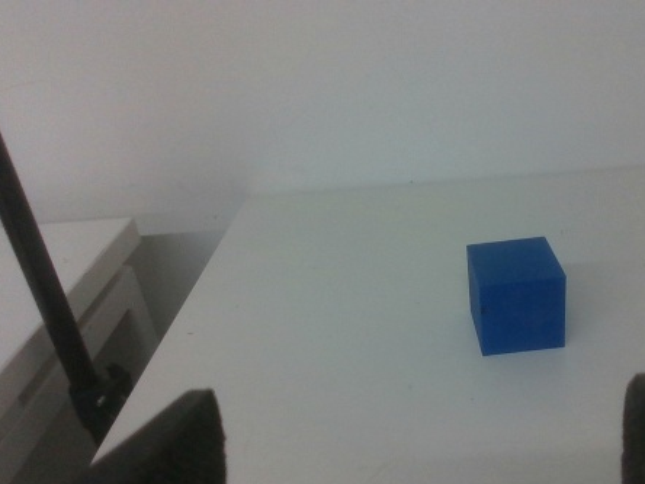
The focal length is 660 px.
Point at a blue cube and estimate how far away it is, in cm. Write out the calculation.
Position in the image: (516, 271)
Edges: (512, 240), (524, 351)
Size in the image = sqrt((524 - 512)^2 + (351 - 240)^2) = 112 px
Real size: about 6.8 cm
Depth = focal length * real size / size in the image = 660 * 6.8 / 112 = 40.1 cm
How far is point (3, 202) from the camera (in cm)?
42.7
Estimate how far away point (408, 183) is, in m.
0.649
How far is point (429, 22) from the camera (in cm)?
57.2
